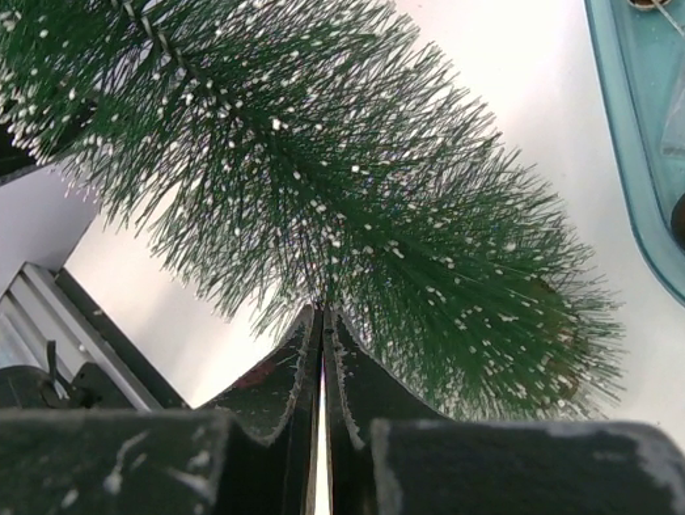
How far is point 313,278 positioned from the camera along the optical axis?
0.527ft

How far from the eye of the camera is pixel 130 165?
0.141 m

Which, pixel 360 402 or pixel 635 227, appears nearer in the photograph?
pixel 360 402

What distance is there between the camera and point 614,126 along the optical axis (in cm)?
27.9

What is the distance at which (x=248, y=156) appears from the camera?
14.4 centimetres

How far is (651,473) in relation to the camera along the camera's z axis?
0.107ft

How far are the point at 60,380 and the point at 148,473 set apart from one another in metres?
0.560

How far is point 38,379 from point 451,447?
43.8cm

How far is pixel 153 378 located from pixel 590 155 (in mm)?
422

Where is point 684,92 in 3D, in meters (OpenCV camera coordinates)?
(0.226, -0.109, 0.336)

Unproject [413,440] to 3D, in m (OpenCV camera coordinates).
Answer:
(0.005, 0.012, 0.033)

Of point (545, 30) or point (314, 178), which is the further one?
point (545, 30)

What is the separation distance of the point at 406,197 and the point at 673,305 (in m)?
0.240

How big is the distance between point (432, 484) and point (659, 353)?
33.3cm

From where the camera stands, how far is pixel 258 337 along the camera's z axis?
44.3cm

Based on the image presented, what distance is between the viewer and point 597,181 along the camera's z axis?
1.162 ft

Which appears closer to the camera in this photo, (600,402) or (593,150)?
(600,402)

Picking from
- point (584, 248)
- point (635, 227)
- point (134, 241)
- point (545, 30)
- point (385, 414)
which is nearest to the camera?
point (385, 414)

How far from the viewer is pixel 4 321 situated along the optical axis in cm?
62.6

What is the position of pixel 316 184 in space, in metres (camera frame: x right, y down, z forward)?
(-0.008, -0.021, 0.150)

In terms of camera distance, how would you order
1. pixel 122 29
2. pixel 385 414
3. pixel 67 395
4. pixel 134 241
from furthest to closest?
pixel 134 241
pixel 67 395
pixel 122 29
pixel 385 414

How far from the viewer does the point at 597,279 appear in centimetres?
33.5

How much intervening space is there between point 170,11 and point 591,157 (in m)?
0.321
